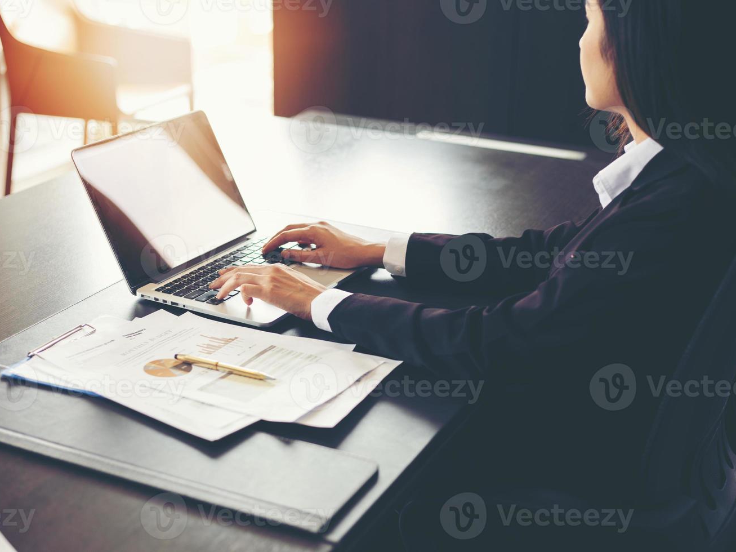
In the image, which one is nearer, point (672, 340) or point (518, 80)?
point (672, 340)

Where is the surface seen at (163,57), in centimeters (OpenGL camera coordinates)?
(-98, 105, -379)

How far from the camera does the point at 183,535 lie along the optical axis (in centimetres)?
71

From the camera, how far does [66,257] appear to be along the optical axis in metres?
1.36

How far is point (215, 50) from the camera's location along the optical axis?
594 centimetres

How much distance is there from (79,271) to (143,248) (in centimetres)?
15

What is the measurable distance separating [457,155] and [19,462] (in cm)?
131

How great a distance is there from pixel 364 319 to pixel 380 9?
7.99 ft

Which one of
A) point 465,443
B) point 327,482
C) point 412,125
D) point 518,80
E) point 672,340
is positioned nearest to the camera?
point 327,482

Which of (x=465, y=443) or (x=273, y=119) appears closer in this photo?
(x=465, y=443)

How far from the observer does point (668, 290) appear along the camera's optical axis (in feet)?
3.07

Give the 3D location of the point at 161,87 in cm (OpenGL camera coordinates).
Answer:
(-95, 87, -365)

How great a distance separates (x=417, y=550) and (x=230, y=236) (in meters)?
0.62

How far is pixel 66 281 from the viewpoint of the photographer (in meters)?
1.26

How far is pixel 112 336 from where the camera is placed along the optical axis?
107cm

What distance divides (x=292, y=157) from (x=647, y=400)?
1.13m

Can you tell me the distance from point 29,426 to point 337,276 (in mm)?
543

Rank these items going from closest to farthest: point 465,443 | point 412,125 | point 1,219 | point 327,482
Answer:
1. point 327,482
2. point 465,443
3. point 1,219
4. point 412,125

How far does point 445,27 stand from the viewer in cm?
312

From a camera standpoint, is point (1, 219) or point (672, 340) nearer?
point (672, 340)

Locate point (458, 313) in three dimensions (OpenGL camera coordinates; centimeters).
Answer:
(12, -5, -105)

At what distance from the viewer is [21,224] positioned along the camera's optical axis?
1.49m

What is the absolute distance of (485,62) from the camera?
3105 millimetres
